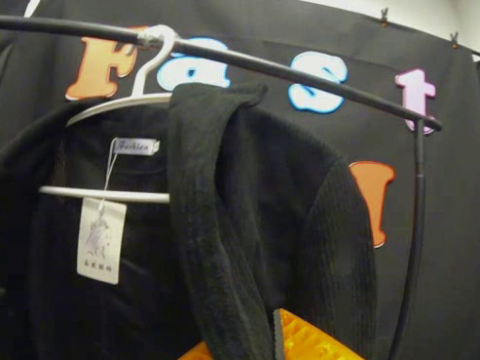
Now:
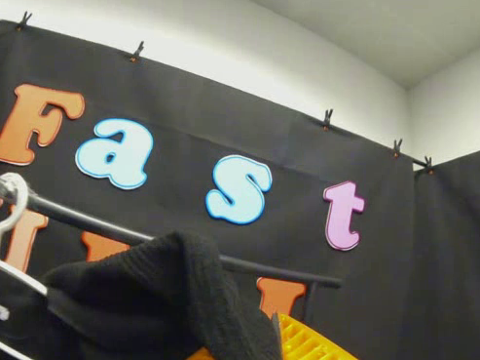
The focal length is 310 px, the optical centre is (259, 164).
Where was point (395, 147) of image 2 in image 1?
[453, 39]
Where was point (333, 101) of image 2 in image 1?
[387, 3]
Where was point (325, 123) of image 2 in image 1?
[383, 20]
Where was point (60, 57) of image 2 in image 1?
[115, 0]
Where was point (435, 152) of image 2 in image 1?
out of view
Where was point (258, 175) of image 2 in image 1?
[333, 67]
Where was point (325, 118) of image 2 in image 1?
[382, 16]
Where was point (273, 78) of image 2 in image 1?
out of view
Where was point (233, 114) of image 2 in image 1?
[297, 20]
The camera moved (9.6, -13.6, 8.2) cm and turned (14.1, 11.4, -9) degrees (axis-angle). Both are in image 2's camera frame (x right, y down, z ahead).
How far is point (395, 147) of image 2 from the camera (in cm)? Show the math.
Match in image 1: (453, 39)
Lens distortion: too large to triangulate
Estimated depth: about 145.3 cm
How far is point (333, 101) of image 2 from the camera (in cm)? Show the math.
Match in image 1: (387, 3)
Lens distortion: too large to triangulate
Estimated depth: about 205.0 cm
